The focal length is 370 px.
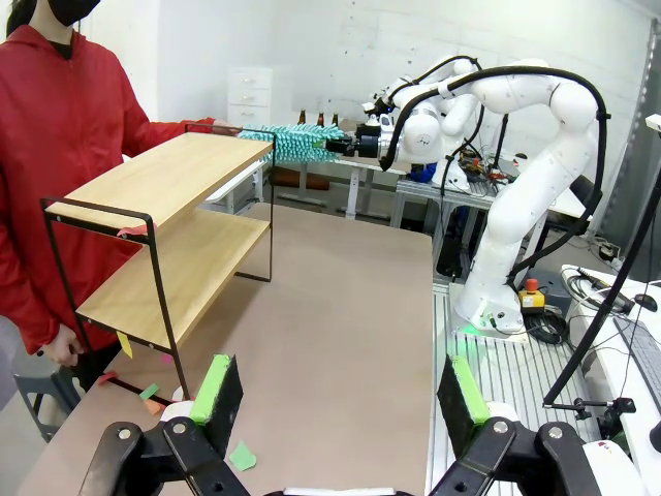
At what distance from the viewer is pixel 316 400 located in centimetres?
61.7

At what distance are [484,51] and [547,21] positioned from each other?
774 millimetres

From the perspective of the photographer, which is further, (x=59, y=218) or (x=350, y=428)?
(x=350, y=428)

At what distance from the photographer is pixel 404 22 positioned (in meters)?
3.02

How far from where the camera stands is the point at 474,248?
246.3 centimetres

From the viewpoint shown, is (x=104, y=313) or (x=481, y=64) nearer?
(x=104, y=313)

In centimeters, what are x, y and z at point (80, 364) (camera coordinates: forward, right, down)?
(76.6, -65.4, 27.7)

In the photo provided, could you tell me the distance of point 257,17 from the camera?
105.56 inches

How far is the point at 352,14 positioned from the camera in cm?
305.3

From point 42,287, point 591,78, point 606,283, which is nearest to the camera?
point 42,287

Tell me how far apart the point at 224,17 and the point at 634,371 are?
9.578 feet

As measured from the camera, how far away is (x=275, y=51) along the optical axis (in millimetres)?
3296

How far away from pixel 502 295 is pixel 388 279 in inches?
13.62

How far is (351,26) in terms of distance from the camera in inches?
122.55

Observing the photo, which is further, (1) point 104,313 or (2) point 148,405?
(2) point 148,405

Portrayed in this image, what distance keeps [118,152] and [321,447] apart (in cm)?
72.8

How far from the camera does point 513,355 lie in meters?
0.94

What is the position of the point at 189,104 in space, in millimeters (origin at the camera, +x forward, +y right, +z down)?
(2117, -936, -947)

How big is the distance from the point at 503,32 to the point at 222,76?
2590mm

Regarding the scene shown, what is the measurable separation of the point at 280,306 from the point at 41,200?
1.771 feet

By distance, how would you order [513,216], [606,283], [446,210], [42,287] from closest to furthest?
[42,287]
[513,216]
[606,283]
[446,210]

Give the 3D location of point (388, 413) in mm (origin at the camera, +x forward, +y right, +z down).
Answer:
(606, 88, 274)

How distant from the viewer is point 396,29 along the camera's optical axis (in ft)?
10.06
